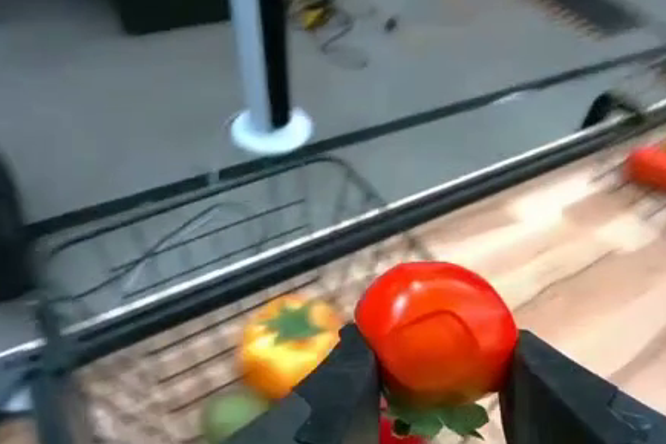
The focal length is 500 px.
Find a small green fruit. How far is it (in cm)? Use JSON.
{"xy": [231, 409], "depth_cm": 33.6}
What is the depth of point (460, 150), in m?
1.959
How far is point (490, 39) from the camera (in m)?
2.593
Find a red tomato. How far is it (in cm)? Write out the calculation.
Position in the image: (437, 325)
Edge pixels: (408, 263), (472, 401)
Size in pixels = √((472 − 408)² + (401 − 263)²) = 152 px
Physical size ≈ 3.0 cm
Depth = focal length × physical size / size in pixels = 500 × 3.0 / 152 = 9.9 cm
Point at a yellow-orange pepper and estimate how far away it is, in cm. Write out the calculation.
Position in the image: (290, 336)
Edge pixels: (245, 379), (323, 301)
Size in pixels = √((323 − 245)² + (379 − 301)²) = 110 px
Physical size ≈ 7.8 cm
Depth = focal length × physical size / size in pixels = 500 × 7.8 / 110 = 35.5 cm
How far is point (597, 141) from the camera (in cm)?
63.3
